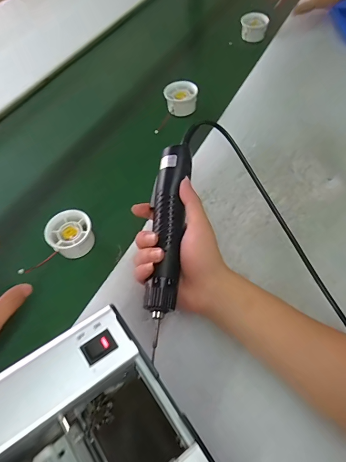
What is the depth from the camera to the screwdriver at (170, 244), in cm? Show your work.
Edge pixels: (177, 145), (152, 363)
Actual size parallel to the image plane ≈ 24.7 cm
Size in the image = √((177 − 152)² + (363 − 145)²) = 219 px
Focal length ≈ 340 px
Distance from the camera = focal length × actual size / size in the image = 340 × 24.7 / 219 = 38.3 cm
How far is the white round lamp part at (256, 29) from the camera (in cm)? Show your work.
Edge pixels: (254, 11), (254, 43)
Actual size parallel to the image plane ≈ 6.8 cm
Size in the image = 43 − 11 = 32 px
Distance from the camera = focal length × actual size / size in the image = 340 × 6.8 / 32 = 72.2 cm
